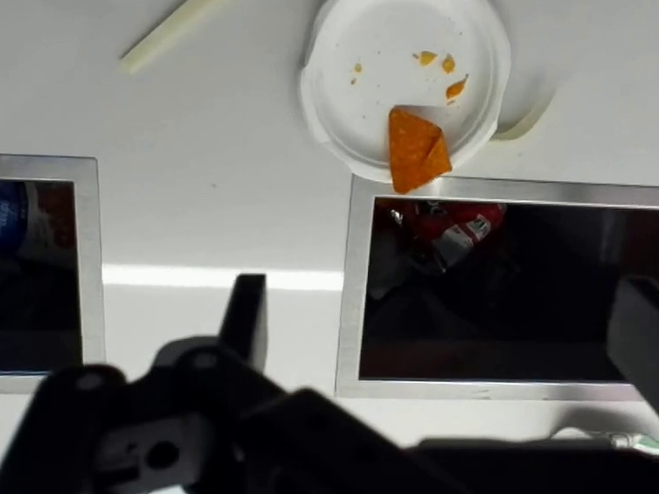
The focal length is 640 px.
[request] Which way, left or right in the camera view, would the fork at (x=527, y=121) need to slide to close the horizontal gap with the orange chip at (x=417, y=151)?
[reply] Left
[request] Suppose a pointer is wrongly resting on the orange chip at (x=417, y=151) instead of the pale spoon at (x=189, y=7). To fix it, should it slide left or right in the picture?
[reply] Left
[request] For a loop over y counting down from height-1 in top-left-origin pixel coordinates, which is reached first, the fork at (x=527, y=121) or the pale spoon at (x=189, y=7)?
[reply] The fork
[request] With equal real widths, which would appear wider in the image: the red wrapper at (x=461, y=232) or the fork at (x=527, y=121)?
[reply] The fork
[request] If you rotated this photo by 180 degrees, would the red wrapper at (x=461, y=232) be the higher of the two, compared with the fork at (x=527, y=121)?
[reply] Yes
